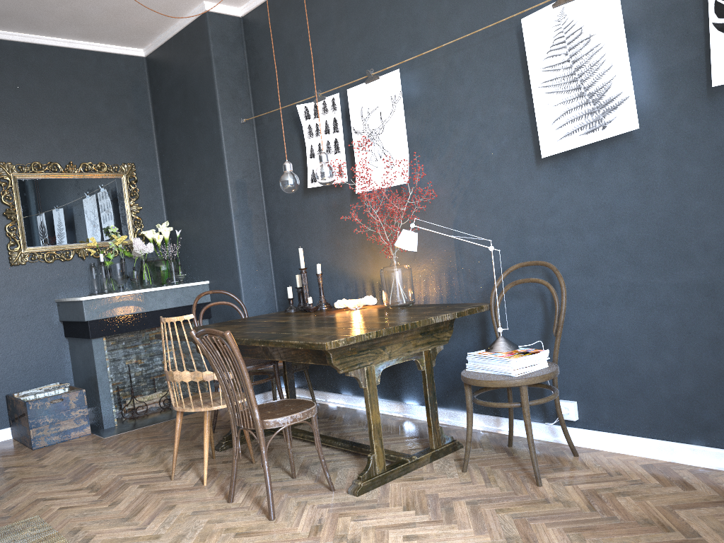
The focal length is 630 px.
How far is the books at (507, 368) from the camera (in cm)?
289.1
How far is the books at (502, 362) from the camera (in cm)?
288.1
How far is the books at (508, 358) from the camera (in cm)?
288.2
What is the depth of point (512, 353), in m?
2.874
